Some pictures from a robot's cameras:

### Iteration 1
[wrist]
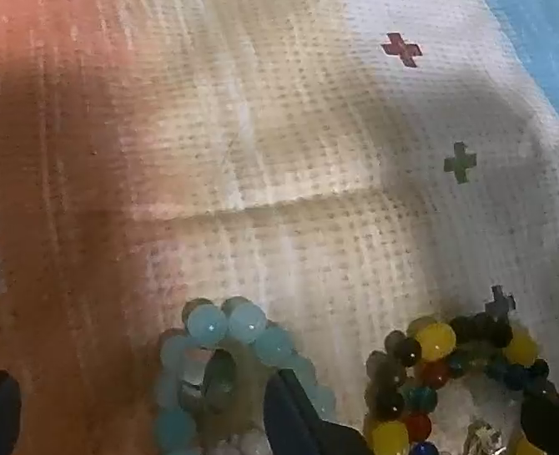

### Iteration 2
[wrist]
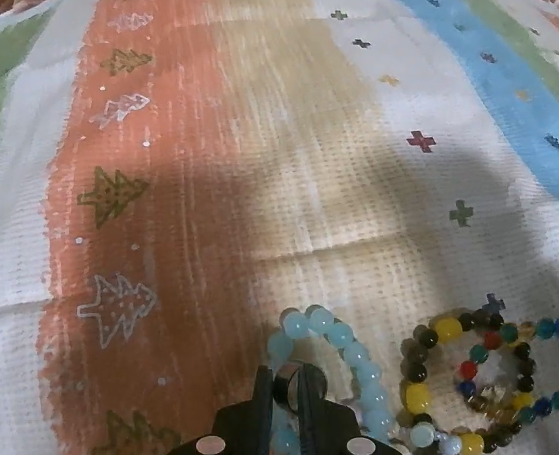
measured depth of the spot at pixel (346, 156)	0.207 m.
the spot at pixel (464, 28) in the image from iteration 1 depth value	0.233 m.
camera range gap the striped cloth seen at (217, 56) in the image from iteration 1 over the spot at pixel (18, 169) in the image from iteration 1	0.039 m.
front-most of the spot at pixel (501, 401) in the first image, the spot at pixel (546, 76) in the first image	The spot at pixel (501, 401) in the first image.
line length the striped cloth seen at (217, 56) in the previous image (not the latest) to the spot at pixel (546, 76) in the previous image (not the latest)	0.177 m.
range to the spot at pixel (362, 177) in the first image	0.180 m.
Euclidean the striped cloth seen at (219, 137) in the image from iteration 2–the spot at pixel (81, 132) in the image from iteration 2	0.094 m.
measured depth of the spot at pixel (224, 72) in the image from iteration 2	0.240 m.
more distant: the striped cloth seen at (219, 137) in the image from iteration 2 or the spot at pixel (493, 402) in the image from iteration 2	The striped cloth seen at (219, 137) in the image from iteration 2.
